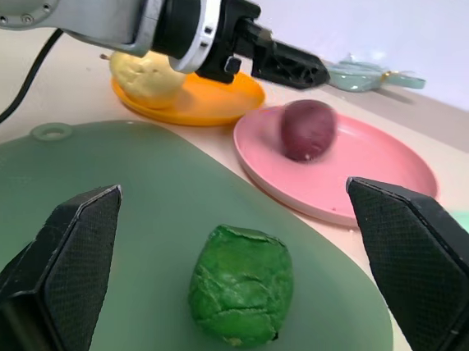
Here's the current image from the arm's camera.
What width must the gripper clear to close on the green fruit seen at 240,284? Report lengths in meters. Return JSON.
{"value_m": 0.049}
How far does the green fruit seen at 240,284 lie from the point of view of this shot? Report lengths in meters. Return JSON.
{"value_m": 0.151}
